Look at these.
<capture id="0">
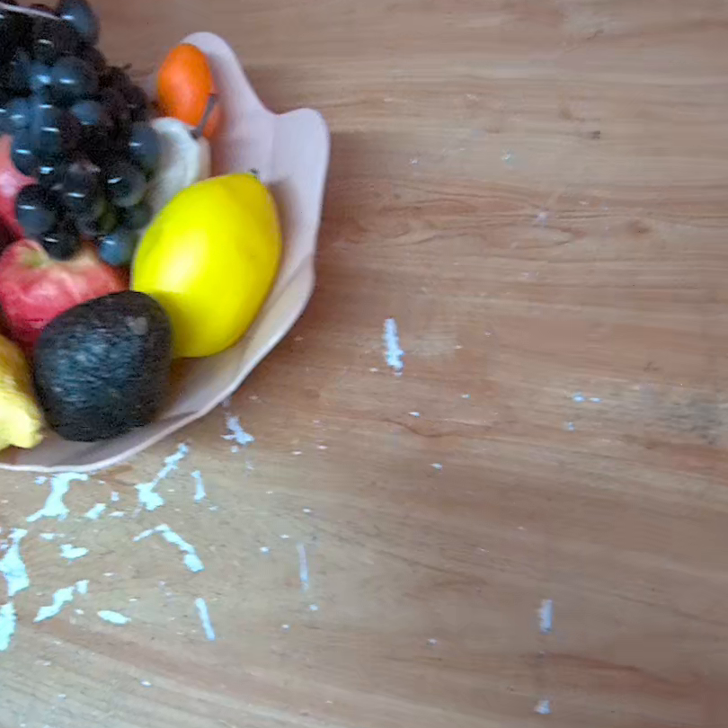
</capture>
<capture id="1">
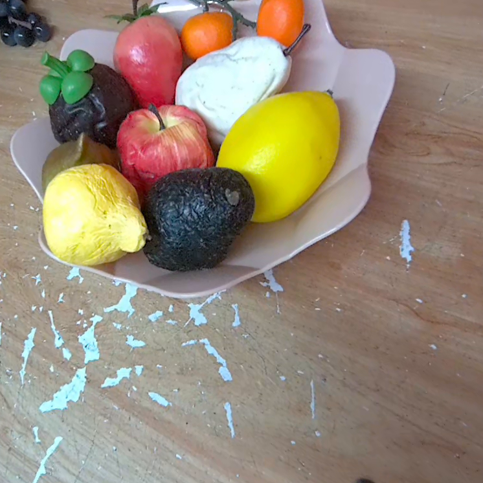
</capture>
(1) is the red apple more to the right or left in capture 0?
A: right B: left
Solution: B
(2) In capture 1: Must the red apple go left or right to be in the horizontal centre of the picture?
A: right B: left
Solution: A
